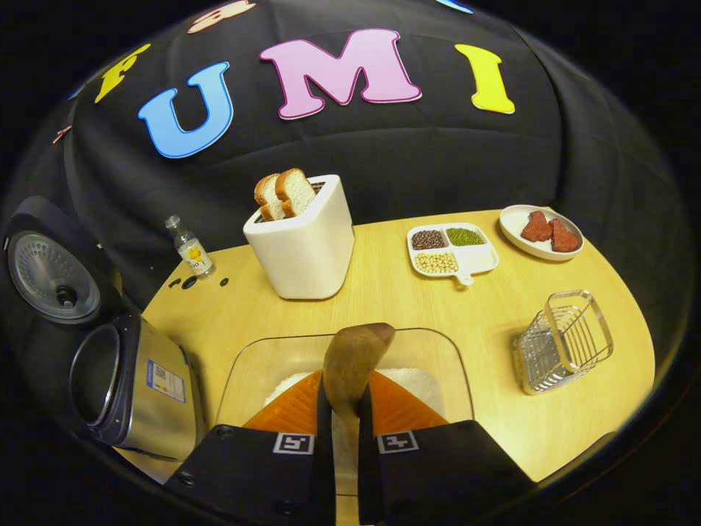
> Could you estimate how far the spot at (505,416) is from the camera?
(A) 4.5 inches
(B) 9.3 inches
(C) 6.5 inches
(D) 13.2 inches
C
> Okay, the spot at (415,192) versus the spot at (320,130): which one's closer to the camera?
(A) the spot at (415,192)
(B) the spot at (320,130)
B
> For the spot at (192,175) and the spot at (279,312), which is farther from the camera?
(A) the spot at (279,312)
(B) the spot at (192,175)
B
